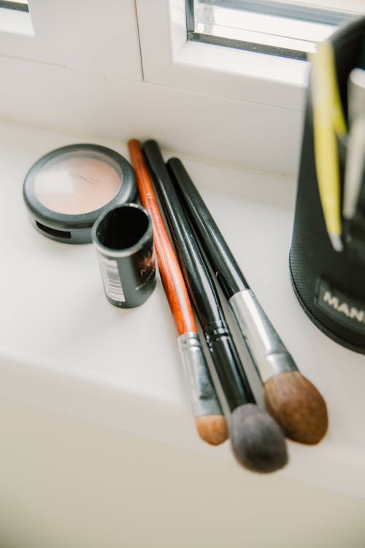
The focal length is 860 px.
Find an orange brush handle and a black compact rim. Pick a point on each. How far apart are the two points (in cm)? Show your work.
Orange brush handle: at (163, 247), depth ~ 41.6 cm
Black compact rim: at (77, 218), depth ~ 43.2 cm
Difference across the image ~ 4.6 cm
Depth difference = 43.2 - 41.6 = 1.6 cm
Distance = sqrt(difference across the image**2 + depth difference**2) = sqrt(4.6**2 + 1.6**2) = 4.9 cm
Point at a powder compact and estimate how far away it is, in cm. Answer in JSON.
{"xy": [76, 189], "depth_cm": 45.4}
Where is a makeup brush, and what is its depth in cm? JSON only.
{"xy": [221, 348], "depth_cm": 38.0}
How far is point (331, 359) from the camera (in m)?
0.394
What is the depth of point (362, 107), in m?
0.347
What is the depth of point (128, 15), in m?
0.425
